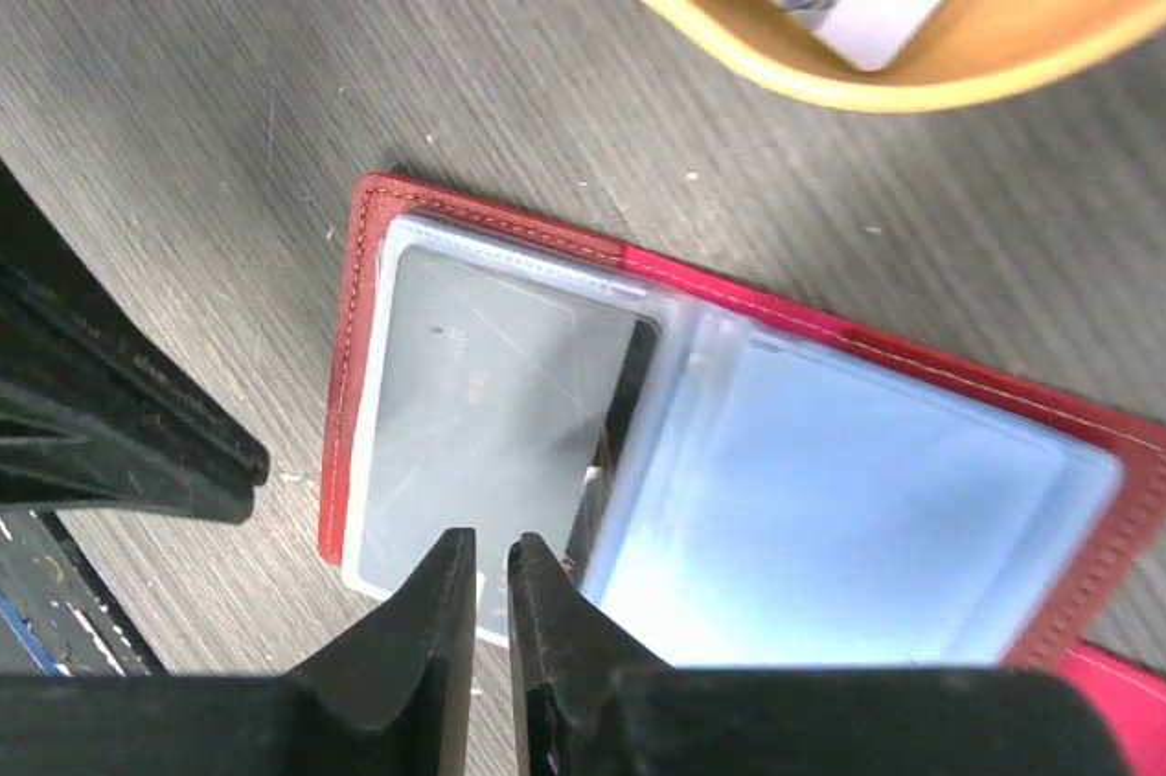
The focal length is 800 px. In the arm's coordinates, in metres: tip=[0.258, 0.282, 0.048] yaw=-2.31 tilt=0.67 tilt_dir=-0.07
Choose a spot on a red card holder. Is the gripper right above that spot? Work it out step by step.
Red card holder: at (1159, 455)
Going straight down, the gripper lands at: (547, 491)
Error right in the image ≈ 0.104 m
Error up in the image ≈ 0.024 m
Image right, in the arm's axes = (cos(yaw), sin(yaw)) = (cos(-2.31), sin(-2.31)) = (-0.674, -0.739)
Image up, in the arm's axes = (-sin(yaw), cos(yaw)) = (0.739, -0.674)
Move = error right · image right + error up · image up = 0.104 · (-0.674, -0.739) + 0.024 · (0.739, -0.674) = (-0.052, -0.093) m
Goal = tip + move = (0.258, 0.282) + (-0.052, -0.093) = (0.206, 0.189) m
Length of the move = √((-0.052)² + (-0.093)²) = 0.107 m
Lined up (within 0.02 m)? 0.107 ≥ 0.02, so no
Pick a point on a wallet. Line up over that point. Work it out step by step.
Wallet: at (824, 497)
Going straight down, the gripper lands at: (547, 491)
Error right in the image ≈ 0.056 m
Error up in the image ≈ 0.009 m
Image right, in the arm's axes = (cos(yaw), sin(yaw)) = (cos(-2.31), sin(-2.31)) = (-0.674, -0.739)
Image up, in the arm's axes = (-sin(yaw), cos(yaw)) = (0.739, -0.674)
Move = error right · image right + error up · image up = 0.056 · (-0.674, -0.739) + 0.009 · (0.739, -0.674) = (-0.031, -0.047) m
Goal = tip + move = (0.258, 0.282) + (-0.031, -0.047) = (0.227, 0.235) m
Length of the move = √((-0.031)² + (-0.047)²) = 0.056 m
Lined up to begin with (within 0.02 m)? 0.056 ≥ 0.02, so no
